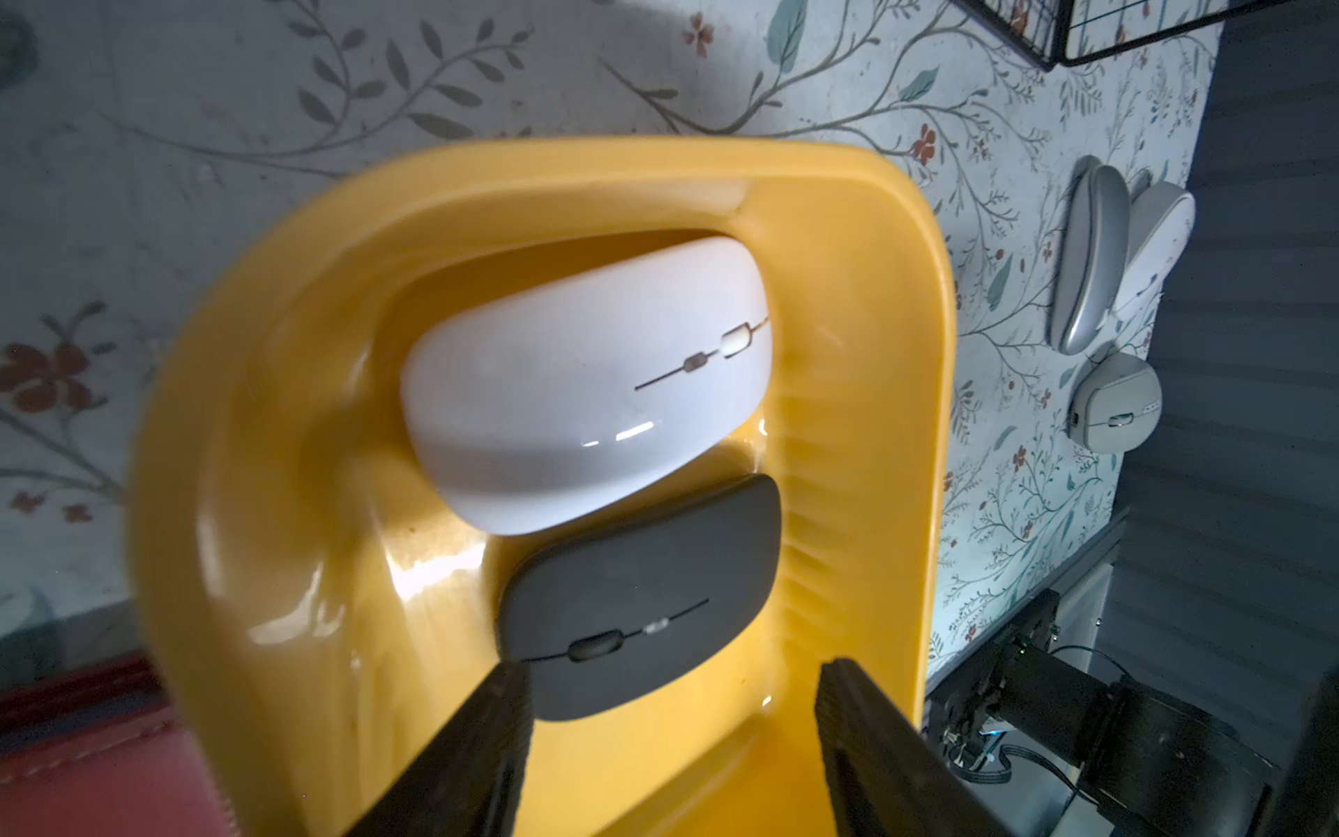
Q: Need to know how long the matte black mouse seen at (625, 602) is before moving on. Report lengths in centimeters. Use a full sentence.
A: From one end to the other, the matte black mouse seen at (625, 602) is roughly 9.8 cm.
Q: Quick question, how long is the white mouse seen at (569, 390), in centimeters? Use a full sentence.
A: The maximum extent of the white mouse seen at (569, 390) is roughly 10.4 cm.
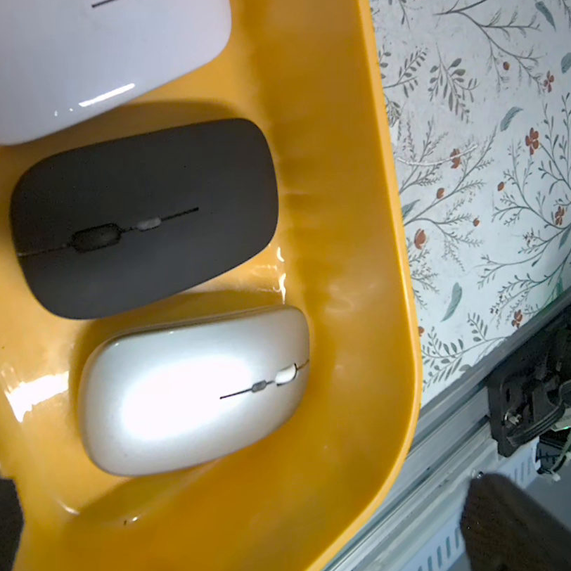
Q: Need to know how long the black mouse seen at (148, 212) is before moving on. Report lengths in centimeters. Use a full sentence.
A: From one end to the other, the black mouse seen at (148, 212) is roughly 10.4 cm.
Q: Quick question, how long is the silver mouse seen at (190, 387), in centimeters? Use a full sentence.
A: The maximum extent of the silver mouse seen at (190, 387) is roughly 10.1 cm.
